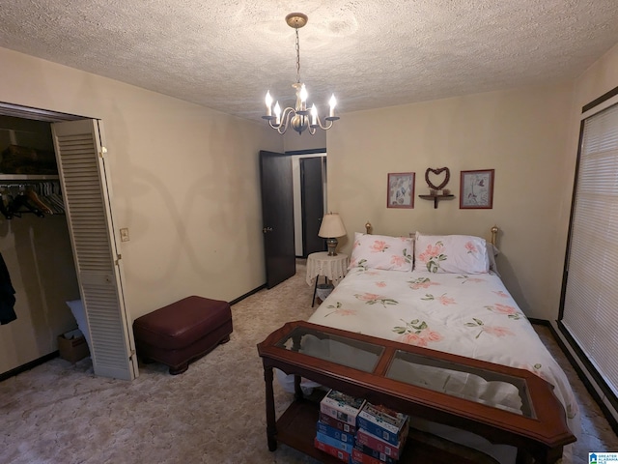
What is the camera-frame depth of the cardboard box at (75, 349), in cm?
256.1
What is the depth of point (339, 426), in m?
1.479
